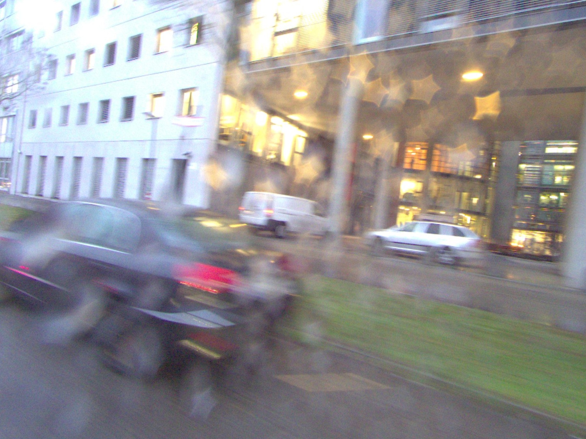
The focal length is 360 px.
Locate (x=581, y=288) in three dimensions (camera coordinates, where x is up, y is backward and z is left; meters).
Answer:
(-1.82, -9.43, -7.91)

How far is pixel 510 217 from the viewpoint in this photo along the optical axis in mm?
38682

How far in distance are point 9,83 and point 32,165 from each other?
17656 mm

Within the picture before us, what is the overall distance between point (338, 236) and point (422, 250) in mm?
3223

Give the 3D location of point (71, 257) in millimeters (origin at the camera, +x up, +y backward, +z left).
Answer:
(-343, -3466, 2039)

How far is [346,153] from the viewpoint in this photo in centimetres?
1414

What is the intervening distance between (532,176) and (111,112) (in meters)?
40.5

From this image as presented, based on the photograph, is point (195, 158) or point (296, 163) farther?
point (296, 163)

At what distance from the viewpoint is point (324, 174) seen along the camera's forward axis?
28.0 metres

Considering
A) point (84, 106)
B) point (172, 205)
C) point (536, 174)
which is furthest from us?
point (536, 174)

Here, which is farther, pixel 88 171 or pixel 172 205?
pixel 88 171

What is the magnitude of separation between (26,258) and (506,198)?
4412 centimetres

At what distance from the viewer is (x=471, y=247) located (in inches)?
469

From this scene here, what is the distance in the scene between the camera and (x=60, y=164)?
89.5 feet

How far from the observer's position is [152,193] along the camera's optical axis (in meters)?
20.0

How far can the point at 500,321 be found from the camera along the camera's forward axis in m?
5.07

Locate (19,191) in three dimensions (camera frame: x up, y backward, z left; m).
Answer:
(2.16, -30.51, 21.93)

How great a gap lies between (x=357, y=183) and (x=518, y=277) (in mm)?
21874

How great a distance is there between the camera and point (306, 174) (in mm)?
25474

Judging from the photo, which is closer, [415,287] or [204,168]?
[415,287]

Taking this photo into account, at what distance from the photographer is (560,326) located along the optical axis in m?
5.13

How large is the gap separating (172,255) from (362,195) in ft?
102

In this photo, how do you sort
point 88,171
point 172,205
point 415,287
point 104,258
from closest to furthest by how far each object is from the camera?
point 104,258 < point 415,287 < point 172,205 < point 88,171
